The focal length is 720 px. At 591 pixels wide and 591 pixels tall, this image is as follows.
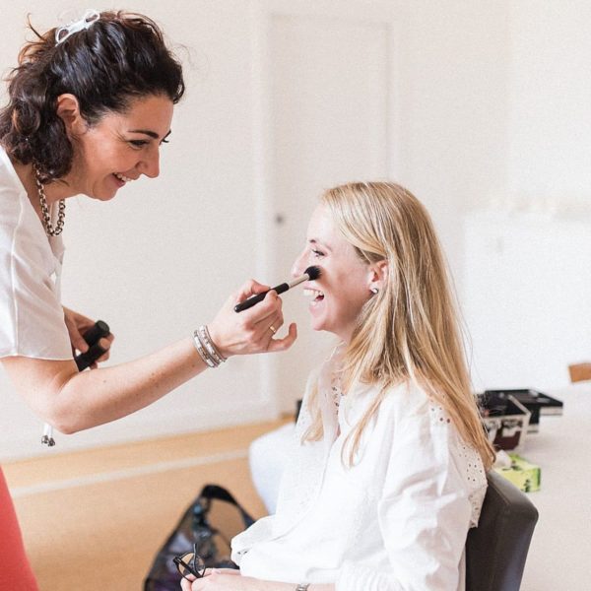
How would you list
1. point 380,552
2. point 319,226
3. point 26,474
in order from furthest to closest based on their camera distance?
point 26,474 > point 319,226 > point 380,552

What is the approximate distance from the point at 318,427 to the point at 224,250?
212 cm

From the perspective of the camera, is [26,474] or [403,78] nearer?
[26,474]

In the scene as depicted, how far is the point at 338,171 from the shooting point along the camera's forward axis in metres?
3.64

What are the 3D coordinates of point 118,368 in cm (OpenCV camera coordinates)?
(-29, 12, 118)

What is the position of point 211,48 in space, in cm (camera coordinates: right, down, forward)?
(-37, -110, 319)

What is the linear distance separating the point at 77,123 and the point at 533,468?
1.10 metres

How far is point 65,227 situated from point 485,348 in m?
2.21

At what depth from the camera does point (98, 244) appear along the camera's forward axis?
3096mm

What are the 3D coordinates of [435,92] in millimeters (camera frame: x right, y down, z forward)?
(739, -1071, 3783)

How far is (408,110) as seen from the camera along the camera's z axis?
147 inches

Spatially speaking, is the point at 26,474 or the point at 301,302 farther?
the point at 301,302

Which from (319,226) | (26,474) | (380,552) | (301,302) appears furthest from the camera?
(301,302)

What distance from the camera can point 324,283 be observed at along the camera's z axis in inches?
49.0

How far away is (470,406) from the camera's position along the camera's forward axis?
107 cm

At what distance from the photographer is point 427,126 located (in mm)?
3793

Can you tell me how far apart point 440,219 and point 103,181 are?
2.82m

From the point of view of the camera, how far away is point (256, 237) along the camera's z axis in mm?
3410

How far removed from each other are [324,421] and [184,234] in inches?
83.3

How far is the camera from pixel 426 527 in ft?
3.10

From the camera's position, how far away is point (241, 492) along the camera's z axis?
108 inches

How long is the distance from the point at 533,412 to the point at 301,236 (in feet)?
6.56

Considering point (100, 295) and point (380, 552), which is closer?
point (380, 552)
